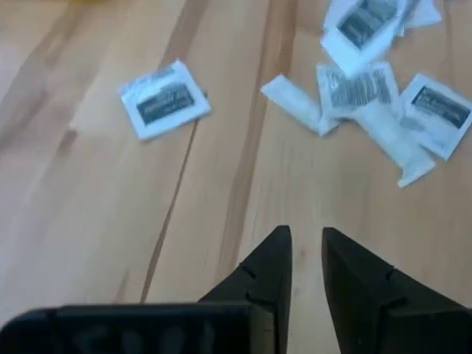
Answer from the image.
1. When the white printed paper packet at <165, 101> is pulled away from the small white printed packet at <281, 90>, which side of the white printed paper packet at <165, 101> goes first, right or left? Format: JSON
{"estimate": "left"}
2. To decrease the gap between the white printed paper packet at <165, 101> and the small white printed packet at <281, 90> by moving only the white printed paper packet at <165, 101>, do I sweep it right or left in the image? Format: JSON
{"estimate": "right"}
